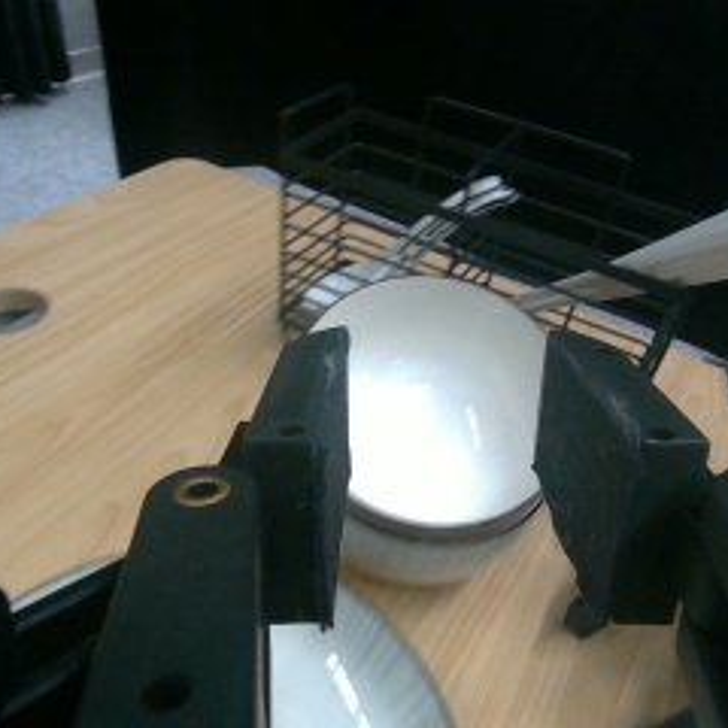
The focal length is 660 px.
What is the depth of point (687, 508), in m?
0.073
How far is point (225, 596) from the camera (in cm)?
5.6
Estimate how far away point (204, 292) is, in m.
0.448
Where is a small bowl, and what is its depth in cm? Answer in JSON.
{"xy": [444, 341], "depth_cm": 28.2}
